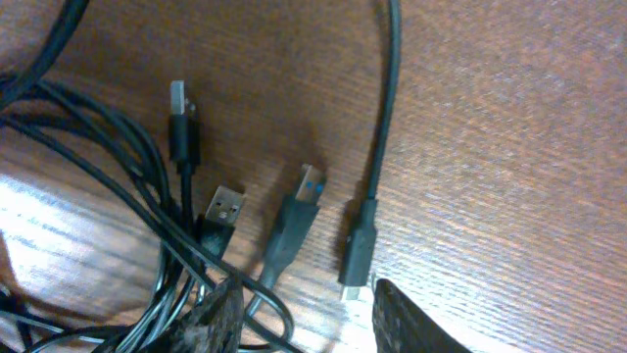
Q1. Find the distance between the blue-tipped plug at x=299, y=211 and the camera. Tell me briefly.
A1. Relative to the camera, the blue-tipped plug at x=299, y=211 sits at a depth of 12.0 centimetres.

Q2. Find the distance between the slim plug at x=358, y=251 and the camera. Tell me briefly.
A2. Relative to the camera, the slim plug at x=358, y=251 sits at a depth of 12.6 centimetres.

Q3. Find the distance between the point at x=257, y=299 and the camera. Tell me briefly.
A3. Relative to the camera, the point at x=257, y=299 sits at a depth of 13.1 centimetres.

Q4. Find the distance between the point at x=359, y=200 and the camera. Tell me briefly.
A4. Relative to the camera, the point at x=359, y=200 sits at a depth of 12.7 centimetres.

